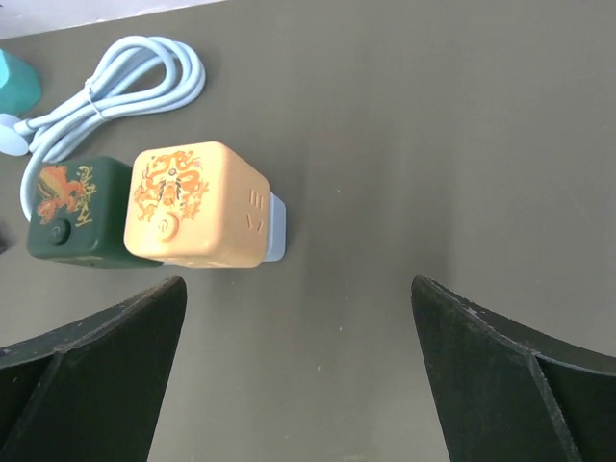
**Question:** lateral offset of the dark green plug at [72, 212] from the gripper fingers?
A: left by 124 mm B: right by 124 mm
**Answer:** A

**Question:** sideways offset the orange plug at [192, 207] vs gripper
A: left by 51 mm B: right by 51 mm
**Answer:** A

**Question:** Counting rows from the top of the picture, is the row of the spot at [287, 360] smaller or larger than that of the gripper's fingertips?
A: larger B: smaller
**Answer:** A

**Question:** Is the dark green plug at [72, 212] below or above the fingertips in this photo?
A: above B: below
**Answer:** A

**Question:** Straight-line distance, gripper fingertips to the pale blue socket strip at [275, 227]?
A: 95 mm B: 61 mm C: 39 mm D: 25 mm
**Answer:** A

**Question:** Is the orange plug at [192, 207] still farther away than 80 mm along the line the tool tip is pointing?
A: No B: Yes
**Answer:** A

